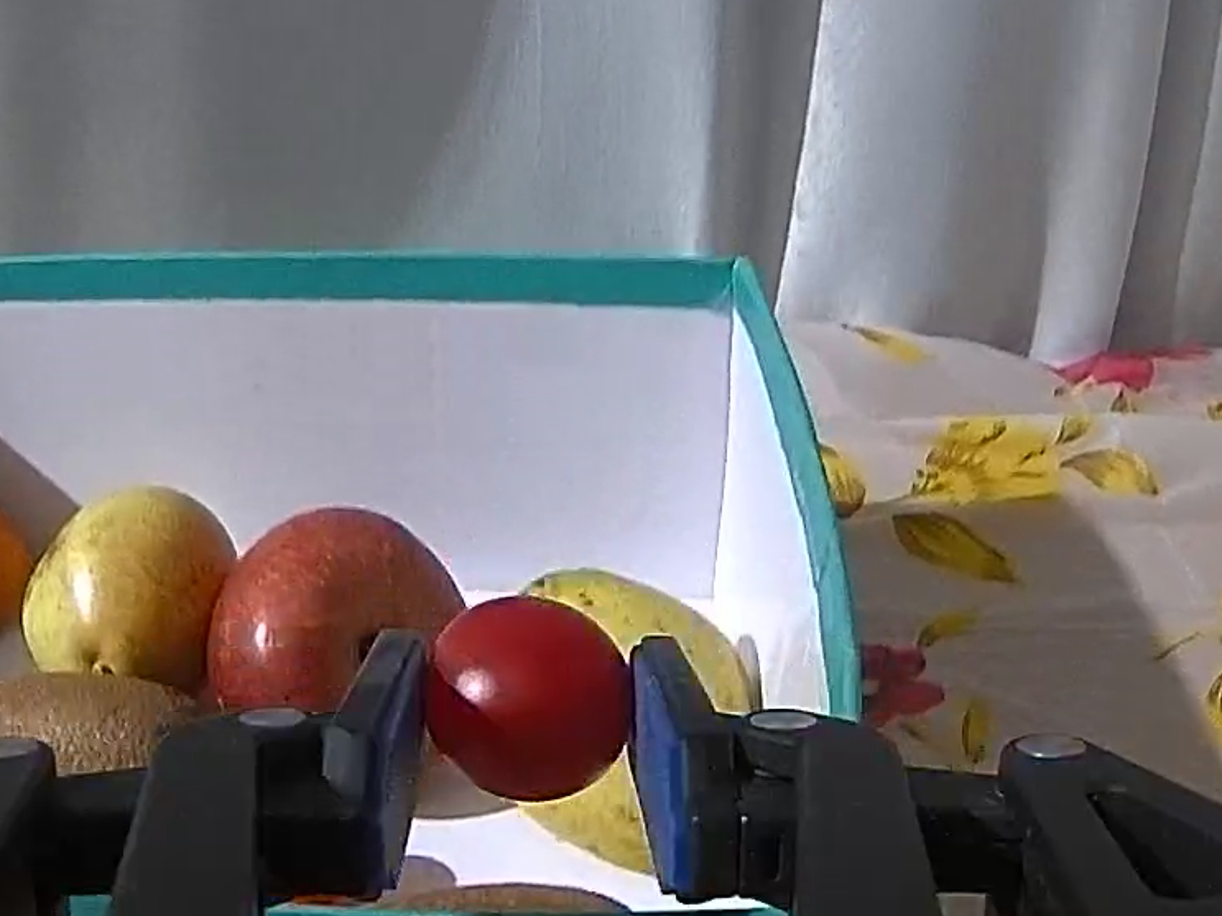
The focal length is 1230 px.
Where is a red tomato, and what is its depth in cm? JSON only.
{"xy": [527, 698], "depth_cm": 13.1}
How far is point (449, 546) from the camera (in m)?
0.360
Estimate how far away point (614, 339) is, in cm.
32.4
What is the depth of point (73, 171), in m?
0.441
